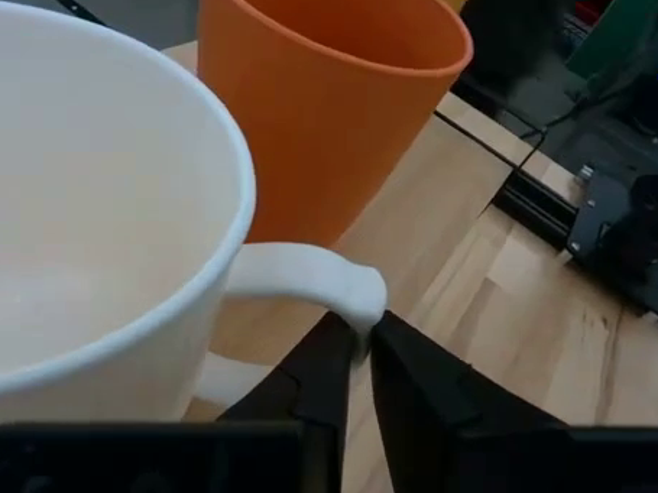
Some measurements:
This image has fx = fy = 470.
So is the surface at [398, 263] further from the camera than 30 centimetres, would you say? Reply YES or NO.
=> YES
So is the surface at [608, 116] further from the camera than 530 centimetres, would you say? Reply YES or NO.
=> NO
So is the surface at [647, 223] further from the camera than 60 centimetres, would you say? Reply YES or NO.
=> NO
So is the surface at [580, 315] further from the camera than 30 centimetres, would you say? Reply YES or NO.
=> YES
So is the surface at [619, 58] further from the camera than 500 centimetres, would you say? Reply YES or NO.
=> NO
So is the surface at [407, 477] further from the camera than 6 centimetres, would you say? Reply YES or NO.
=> YES
